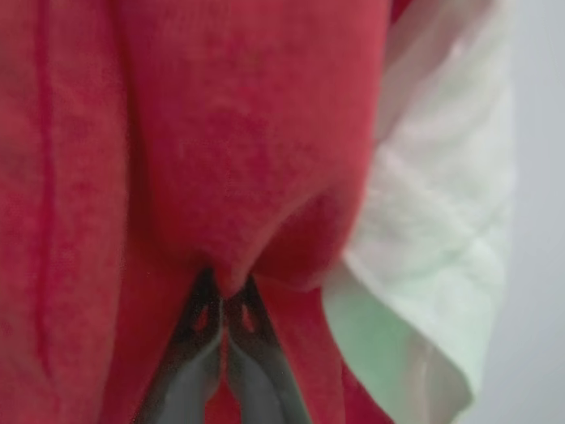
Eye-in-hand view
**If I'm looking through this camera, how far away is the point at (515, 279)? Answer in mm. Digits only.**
569

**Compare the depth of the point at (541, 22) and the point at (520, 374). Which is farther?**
point at (520, 374)

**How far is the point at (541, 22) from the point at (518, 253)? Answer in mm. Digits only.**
278

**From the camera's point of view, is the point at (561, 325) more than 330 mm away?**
Yes.

